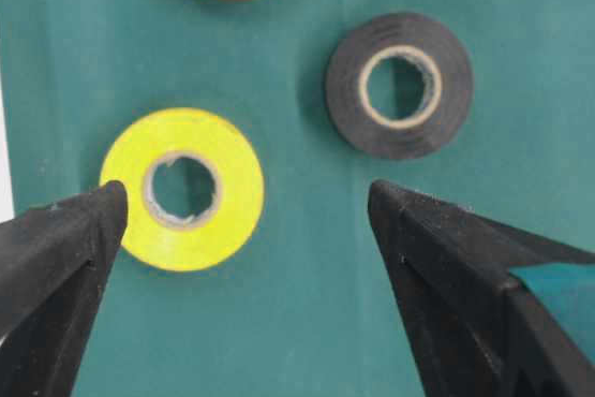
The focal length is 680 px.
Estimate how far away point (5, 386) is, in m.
0.12
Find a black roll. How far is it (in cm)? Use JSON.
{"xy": [413, 37], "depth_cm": 31.0}
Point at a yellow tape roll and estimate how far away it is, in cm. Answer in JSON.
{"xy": [169, 243], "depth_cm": 31.5}
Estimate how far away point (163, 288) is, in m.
0.34
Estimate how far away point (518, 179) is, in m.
0.33
